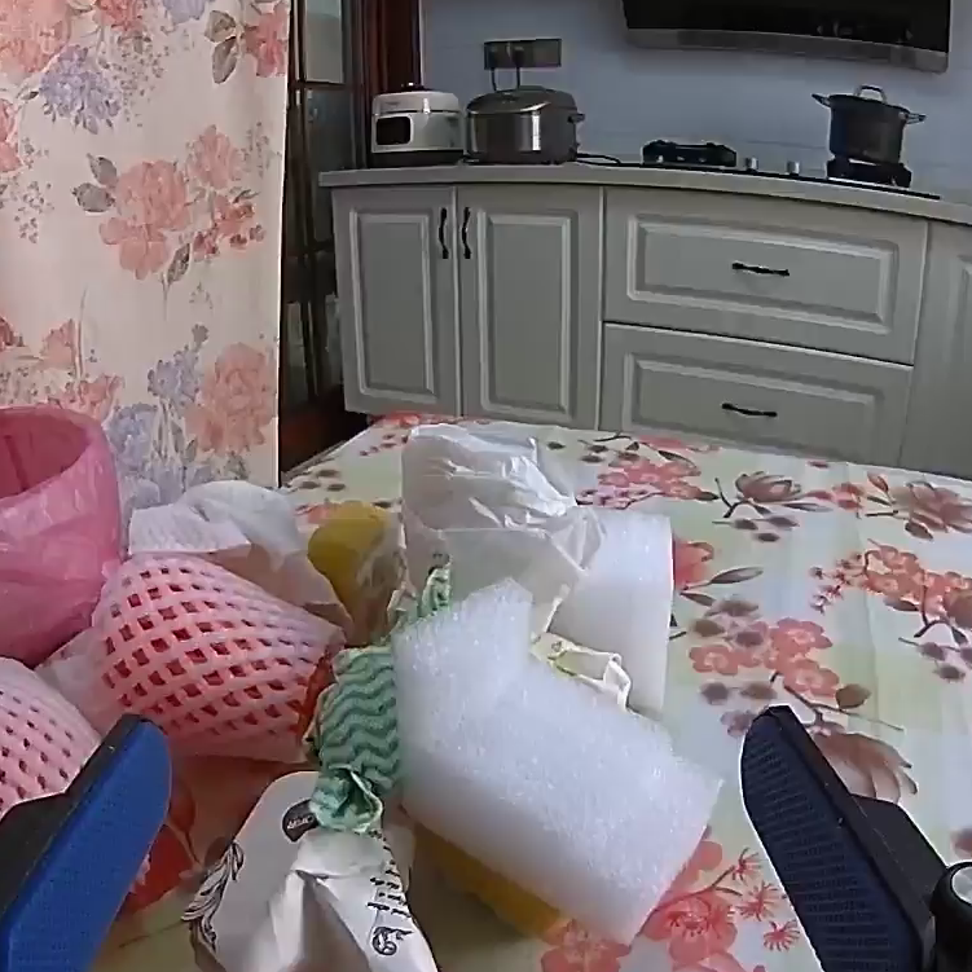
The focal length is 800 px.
open gripper how much for the white foam block at (550, 782)? Answer in inches. Tell me briefly.
=> Just about 2.3 in.
